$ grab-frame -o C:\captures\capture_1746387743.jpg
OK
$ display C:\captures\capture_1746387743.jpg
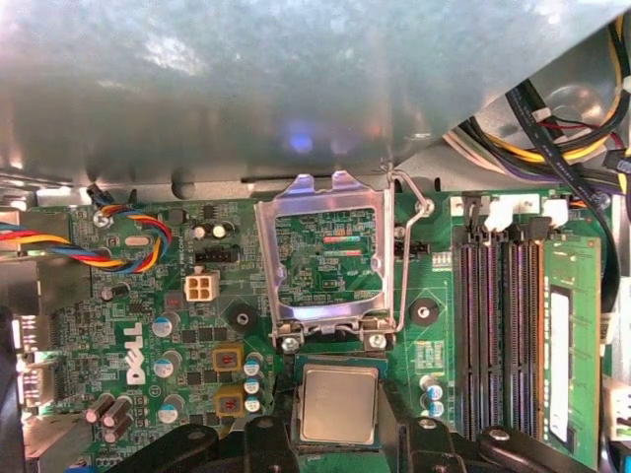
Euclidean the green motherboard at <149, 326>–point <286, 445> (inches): 4
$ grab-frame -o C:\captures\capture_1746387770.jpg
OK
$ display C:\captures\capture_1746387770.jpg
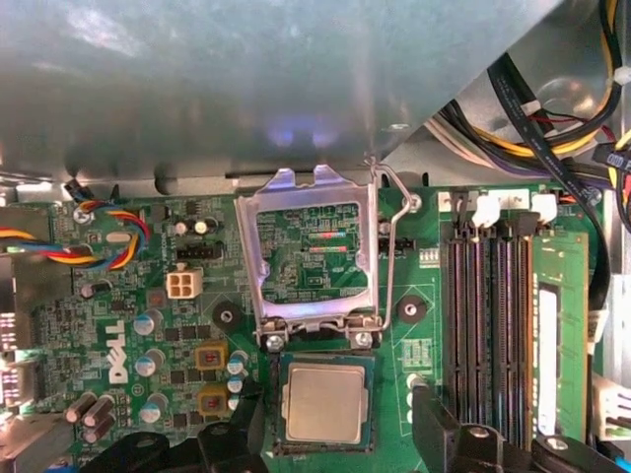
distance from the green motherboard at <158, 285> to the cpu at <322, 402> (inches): 3
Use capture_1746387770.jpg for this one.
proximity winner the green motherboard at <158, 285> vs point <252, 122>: point <252, 122>
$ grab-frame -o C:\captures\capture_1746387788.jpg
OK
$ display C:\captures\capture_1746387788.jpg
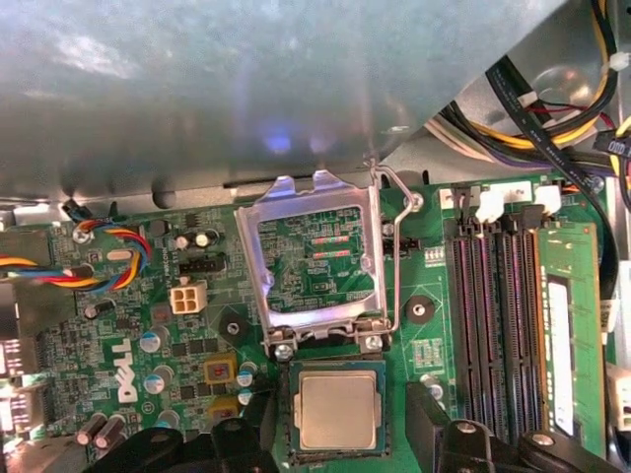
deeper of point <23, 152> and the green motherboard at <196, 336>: green motherboard at <196, 336>
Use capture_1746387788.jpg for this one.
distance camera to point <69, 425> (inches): 6
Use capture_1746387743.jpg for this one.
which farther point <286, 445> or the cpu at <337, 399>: cpu at <337, 399>
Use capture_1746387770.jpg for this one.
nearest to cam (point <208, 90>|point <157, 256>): point <208, 90>
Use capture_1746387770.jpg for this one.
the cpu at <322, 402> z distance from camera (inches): 6
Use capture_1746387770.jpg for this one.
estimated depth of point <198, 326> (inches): 6
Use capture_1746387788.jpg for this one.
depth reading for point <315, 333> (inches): 6
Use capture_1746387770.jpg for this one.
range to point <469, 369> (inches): 6
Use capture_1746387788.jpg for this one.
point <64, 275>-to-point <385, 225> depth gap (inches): 2
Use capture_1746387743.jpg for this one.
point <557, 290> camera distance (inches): 6
